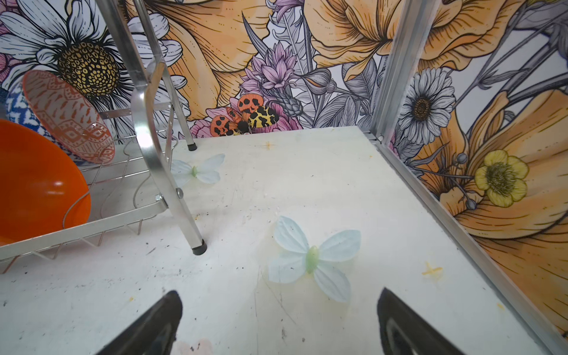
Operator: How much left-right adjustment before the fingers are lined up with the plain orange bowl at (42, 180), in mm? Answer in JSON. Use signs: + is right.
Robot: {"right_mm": -266}
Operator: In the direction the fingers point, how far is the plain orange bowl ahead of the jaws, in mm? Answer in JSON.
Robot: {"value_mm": 147}
